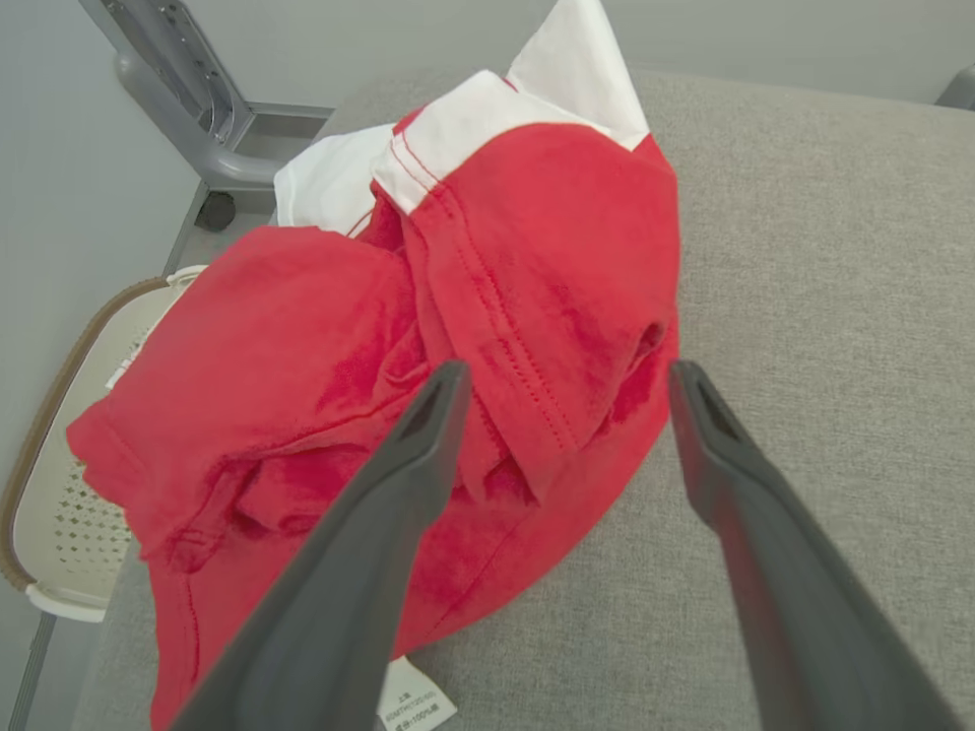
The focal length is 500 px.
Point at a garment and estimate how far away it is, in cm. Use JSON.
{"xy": [533, 255], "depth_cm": 14.5}
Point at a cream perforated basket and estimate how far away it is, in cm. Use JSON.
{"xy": [57, 508], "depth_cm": 42.6}
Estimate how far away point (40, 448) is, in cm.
42.0
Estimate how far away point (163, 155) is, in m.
0.567
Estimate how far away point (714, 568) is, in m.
0.193
